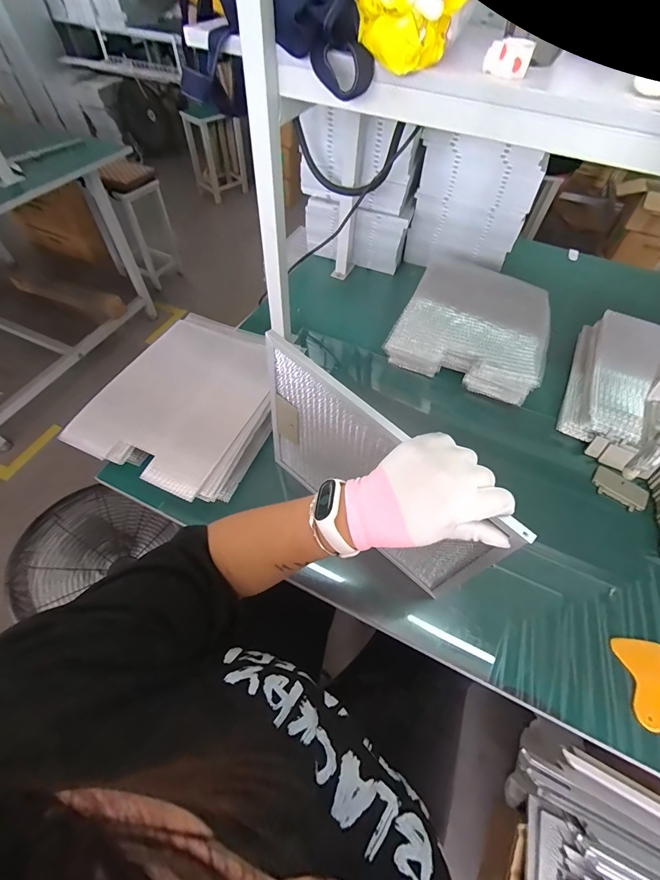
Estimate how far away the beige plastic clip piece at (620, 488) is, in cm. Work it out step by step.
Opposite edges: (593, 474), (647, 505)
Real size ≈ 10.9 cm
Size in pixels = √((647 - 593)² + (505 - 474)²) = 62 px
Focal length ≈ 360 px
Distance from the camera = focal length · real size / size in pixels = 360 · 10.9 / 62 = 63.3 cm
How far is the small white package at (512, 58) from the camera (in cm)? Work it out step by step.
Opposite edges: (483, 57), (532, 57)
Real size ≈ 5.1 cm
Size in pixels = 532 - 483 = 49 px
Distance from the camera = focal length · real size / size in pixels = 360 · 5.1 / 49 = 37.5 cm
